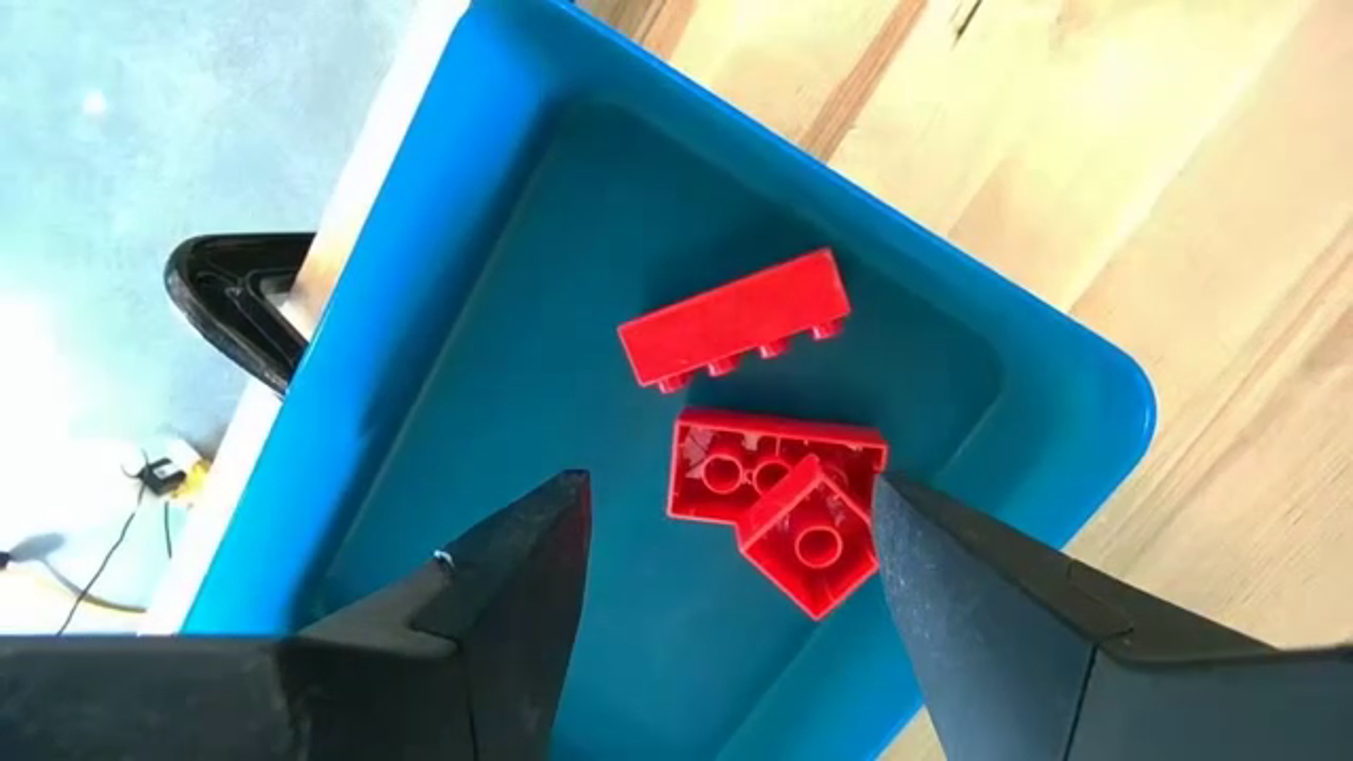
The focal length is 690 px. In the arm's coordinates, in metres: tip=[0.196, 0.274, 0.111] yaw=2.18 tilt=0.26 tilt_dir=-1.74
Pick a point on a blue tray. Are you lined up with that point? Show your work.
Blue tray: at (508, 252)
Spot straight below the gripper: (781, 382)
Gap right in the image ≈ -0.093 m
Gap up in the image ≈ 0.044 m
Image right, in the arm's axes = (cos(yaw), sin(yaw)) = (cos(2.18), sin(2.18)) = (-0.572, 0.820)
Image up, in the arm's axes = (-sin(yaw), cos(yaw)) = (-0.820, -0.572)
Move = gap right * image right + gap up * image up = -0.093 * (-0.572, 0.820) + 0.044 * (-0.820, -0.572) = (0.017, -0.101) m
New position = tip + move = (0.196, 0.274) + (0.017, -0.101) = (0.213, 0.173) m
Length of the move = sqrt(0.017^2 + (-0.101)^2) = 0.102 m
Lined up (within 0.02 m)? 0.102 >= 0.02, so no
